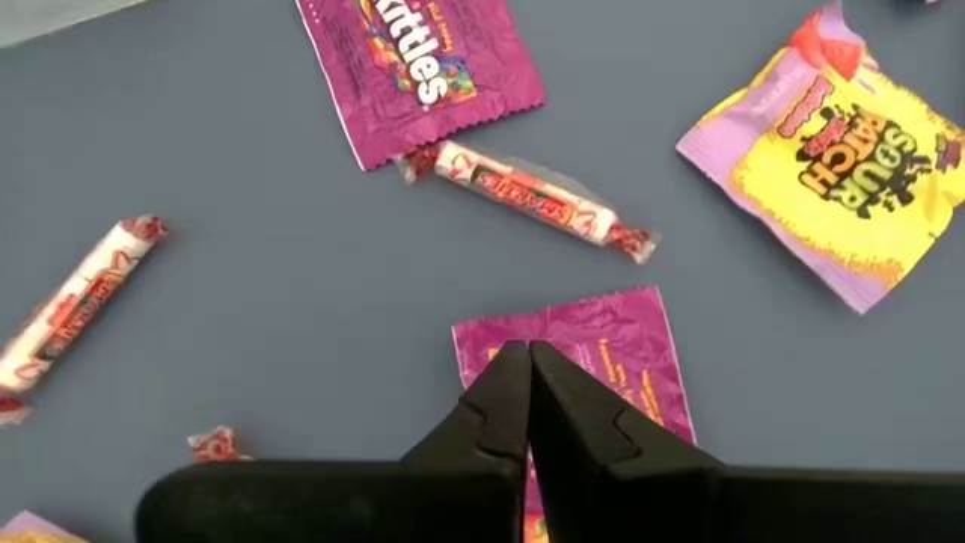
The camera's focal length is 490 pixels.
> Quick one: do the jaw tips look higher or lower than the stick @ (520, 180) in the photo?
Lower.
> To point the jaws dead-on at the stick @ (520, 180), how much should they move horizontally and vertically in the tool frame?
0.1 cm right and 2.8 cm up.
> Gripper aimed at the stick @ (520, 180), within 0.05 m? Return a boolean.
True
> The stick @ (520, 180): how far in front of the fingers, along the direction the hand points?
6.9 cm.
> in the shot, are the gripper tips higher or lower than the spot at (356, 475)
Higher.
